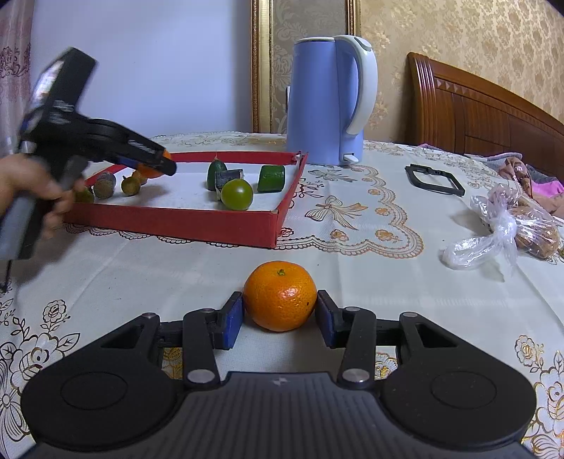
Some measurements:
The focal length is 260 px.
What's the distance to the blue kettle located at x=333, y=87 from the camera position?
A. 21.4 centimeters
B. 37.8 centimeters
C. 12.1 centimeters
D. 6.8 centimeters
B
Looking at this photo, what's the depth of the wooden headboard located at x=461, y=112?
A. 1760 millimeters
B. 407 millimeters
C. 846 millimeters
C
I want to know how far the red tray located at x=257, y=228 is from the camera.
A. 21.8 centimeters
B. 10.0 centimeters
A
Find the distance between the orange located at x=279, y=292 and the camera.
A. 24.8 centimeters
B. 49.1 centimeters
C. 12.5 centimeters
C
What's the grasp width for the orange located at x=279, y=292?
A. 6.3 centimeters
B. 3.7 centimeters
B
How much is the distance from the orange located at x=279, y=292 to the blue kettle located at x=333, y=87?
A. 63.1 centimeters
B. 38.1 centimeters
B
